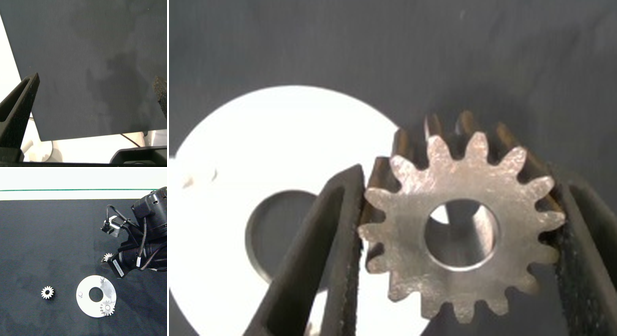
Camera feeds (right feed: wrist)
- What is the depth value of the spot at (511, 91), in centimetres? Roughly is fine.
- around 22 centimetres
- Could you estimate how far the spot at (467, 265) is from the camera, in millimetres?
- around 107 millimetres
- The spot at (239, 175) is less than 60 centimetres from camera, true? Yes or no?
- yes
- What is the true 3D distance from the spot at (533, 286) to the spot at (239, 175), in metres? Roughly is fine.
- around 0.17 metres
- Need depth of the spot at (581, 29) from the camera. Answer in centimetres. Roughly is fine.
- around 21 centimetres
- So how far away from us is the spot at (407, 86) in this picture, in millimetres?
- around 228 millimetres
